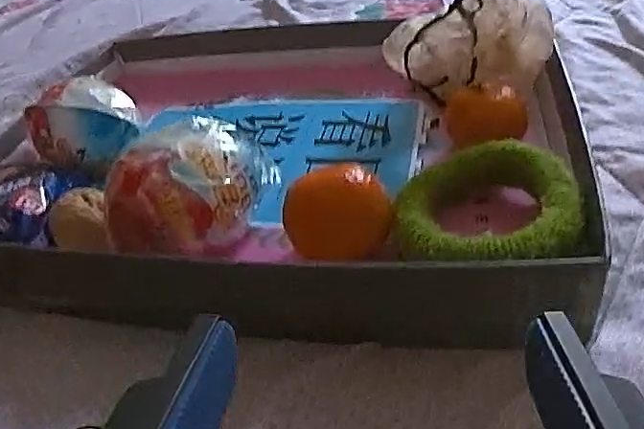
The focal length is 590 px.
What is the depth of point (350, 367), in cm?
18.4
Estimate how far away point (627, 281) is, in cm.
20.2
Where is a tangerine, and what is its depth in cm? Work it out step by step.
Pixel: (340, 214)
Edge pixels: (283, 212), (393, 212)
Size in the image = 393 - 283 = 110 px
Physical size ~ 4.0 cm
Distance from the camera = focal length * physical size / size in the image = 590 * 4.0 / 110 = 21.5 cm
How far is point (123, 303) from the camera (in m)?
0.20
